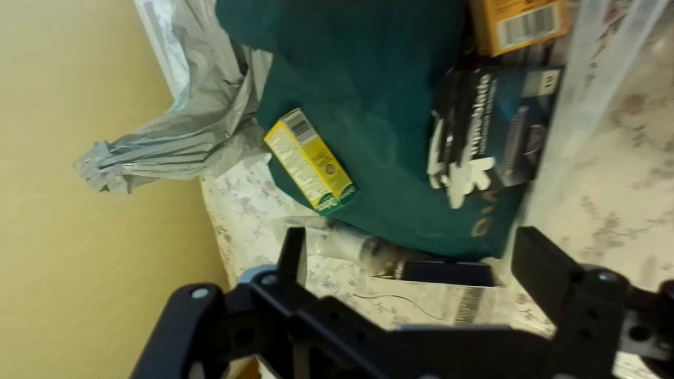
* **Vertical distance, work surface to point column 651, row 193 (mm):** 0
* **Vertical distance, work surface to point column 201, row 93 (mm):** 205
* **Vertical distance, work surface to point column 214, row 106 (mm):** 198
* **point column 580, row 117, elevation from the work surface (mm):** 248
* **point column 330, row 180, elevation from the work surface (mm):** 228
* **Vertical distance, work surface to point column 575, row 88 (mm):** 244
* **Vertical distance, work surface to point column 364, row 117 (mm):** 249
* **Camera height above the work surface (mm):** 477
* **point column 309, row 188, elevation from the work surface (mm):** 234
